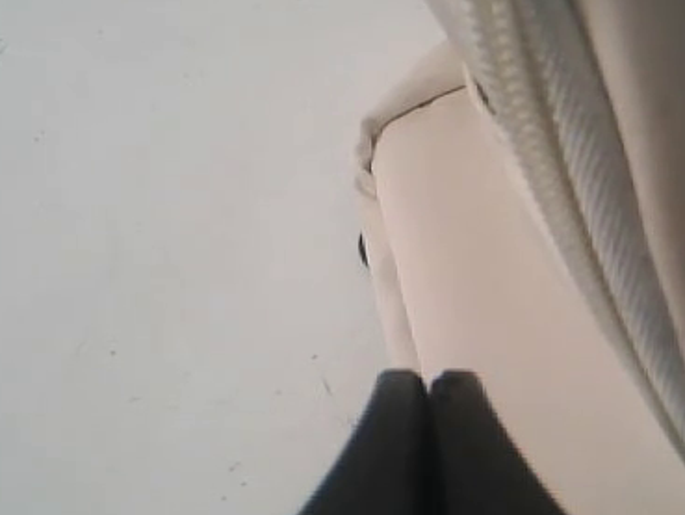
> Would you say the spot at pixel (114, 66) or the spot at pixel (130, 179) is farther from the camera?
The spot at pixel (114, 66) is the farther one.
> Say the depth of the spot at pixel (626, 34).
Around 9.7 cm.
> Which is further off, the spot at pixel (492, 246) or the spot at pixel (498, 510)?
My answer is the spot at pixel (492, 246).
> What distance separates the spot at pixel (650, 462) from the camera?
Close to 22.7 cm.
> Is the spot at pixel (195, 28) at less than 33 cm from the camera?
no
